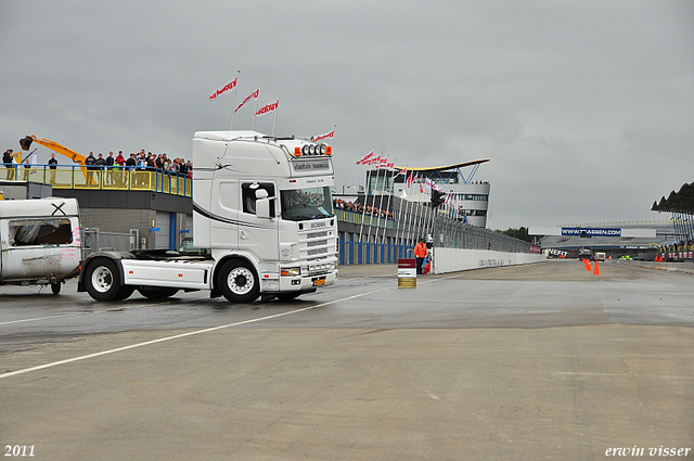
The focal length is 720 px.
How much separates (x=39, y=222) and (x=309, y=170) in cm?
827

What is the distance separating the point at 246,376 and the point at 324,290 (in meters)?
16.0

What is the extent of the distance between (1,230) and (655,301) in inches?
698

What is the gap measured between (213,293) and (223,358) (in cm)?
904

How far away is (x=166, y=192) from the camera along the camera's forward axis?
3944cm

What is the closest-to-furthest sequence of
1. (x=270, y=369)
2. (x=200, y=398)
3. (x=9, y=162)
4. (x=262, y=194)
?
(x=200, y=398) → (x=270, y=369) → (x=262, y=194) → (x=9, y=162)

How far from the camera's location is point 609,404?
253 inches

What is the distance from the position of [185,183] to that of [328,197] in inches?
984

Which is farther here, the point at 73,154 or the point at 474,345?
the point at 73,154

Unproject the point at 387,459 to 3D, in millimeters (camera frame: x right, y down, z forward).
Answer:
(276, 1556, 4883)

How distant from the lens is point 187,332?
11758mm

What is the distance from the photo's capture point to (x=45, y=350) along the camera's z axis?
31.8 ft

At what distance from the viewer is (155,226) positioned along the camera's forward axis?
38.7 metres

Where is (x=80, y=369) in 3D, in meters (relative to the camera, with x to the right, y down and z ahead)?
(-3.05, 1.59, 8.23)

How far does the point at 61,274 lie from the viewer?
2047 centimetres

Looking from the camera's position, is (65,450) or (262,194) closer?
(65,450)

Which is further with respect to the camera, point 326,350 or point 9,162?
point 9,162

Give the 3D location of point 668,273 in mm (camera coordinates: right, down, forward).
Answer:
(22803, 3076, 50938)

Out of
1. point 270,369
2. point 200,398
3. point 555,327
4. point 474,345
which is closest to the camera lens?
point 200,398

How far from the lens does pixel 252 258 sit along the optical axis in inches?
670

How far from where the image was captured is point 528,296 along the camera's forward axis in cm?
2086

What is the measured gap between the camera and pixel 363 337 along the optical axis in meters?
11.0

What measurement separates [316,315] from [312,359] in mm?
5896
